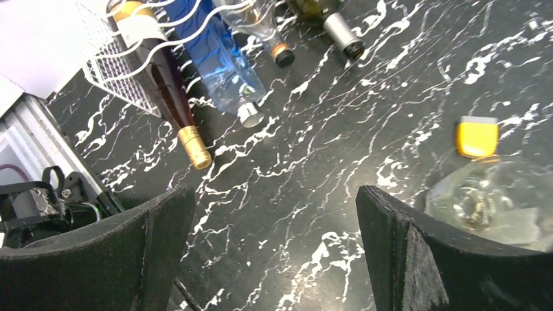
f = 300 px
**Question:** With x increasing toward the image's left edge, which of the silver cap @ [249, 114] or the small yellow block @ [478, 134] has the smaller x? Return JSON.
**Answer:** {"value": "the small yellow block"}

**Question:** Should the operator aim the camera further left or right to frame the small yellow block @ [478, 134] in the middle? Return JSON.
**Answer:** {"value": "right"}

